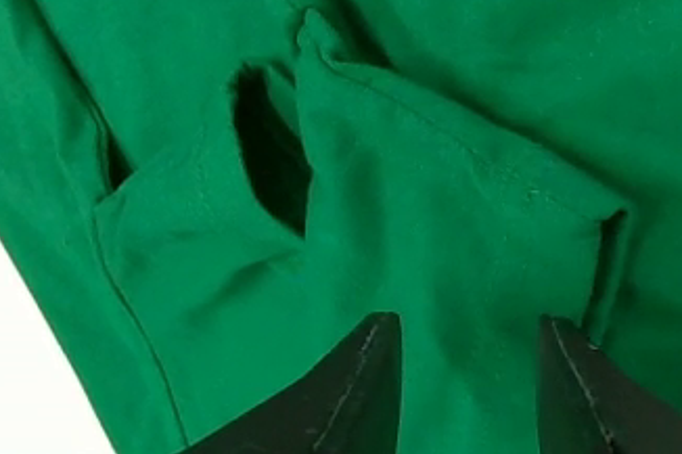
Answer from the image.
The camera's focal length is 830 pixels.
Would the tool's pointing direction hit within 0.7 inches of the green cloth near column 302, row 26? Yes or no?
No.
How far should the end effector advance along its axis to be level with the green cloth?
2.3 inches.
